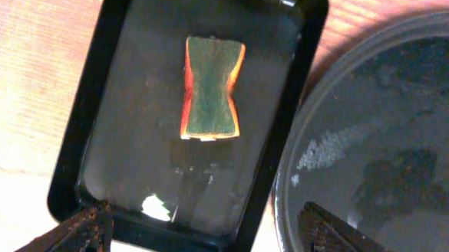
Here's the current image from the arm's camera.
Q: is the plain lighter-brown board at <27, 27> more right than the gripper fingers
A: no
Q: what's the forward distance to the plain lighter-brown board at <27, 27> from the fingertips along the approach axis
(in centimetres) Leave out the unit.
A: 20.0
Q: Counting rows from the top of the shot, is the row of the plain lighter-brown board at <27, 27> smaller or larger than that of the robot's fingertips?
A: smaller
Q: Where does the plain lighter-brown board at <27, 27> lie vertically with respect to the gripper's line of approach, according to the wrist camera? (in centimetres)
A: 5.3 up
